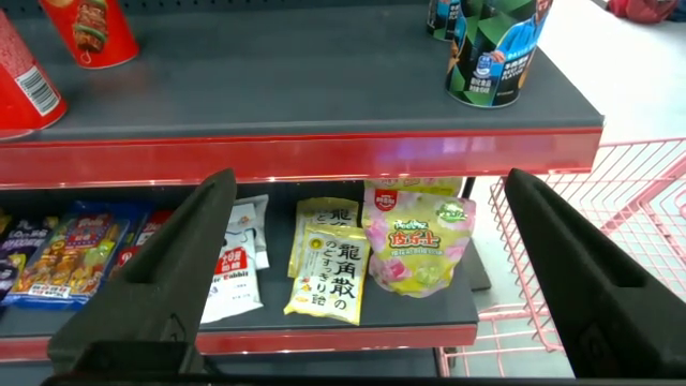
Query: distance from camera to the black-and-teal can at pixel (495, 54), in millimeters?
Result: 277 mm
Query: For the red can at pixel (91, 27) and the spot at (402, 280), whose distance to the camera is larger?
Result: The spot at (402, 280)
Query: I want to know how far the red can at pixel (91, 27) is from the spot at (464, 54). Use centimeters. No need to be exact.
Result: 38 cm
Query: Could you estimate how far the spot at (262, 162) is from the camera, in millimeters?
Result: 300 mm
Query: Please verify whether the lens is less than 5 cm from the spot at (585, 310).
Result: No
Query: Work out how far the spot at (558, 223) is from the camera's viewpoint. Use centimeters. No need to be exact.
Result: 10 cm
